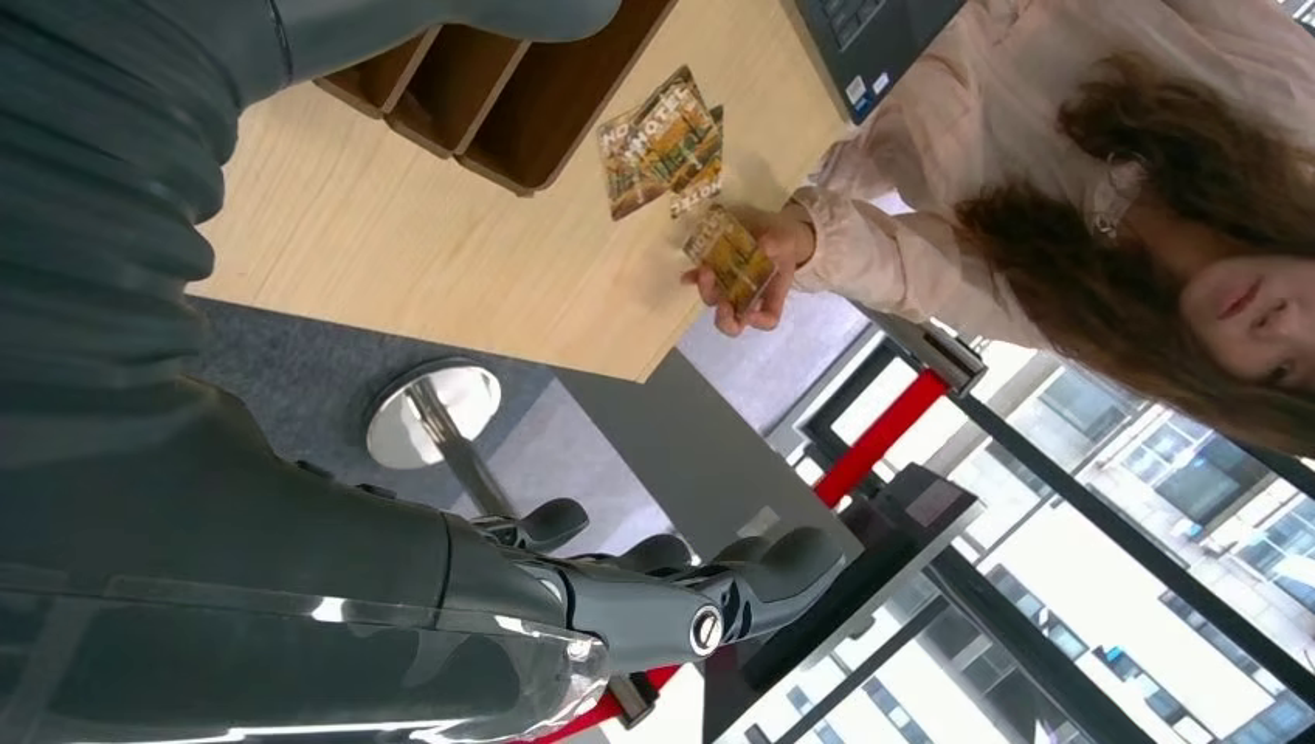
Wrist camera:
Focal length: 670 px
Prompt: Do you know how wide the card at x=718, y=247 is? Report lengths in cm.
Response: Somewhere near 4.7 centimeters.

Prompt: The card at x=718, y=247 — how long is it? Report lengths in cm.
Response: My estimate is 8.3 centimeters.

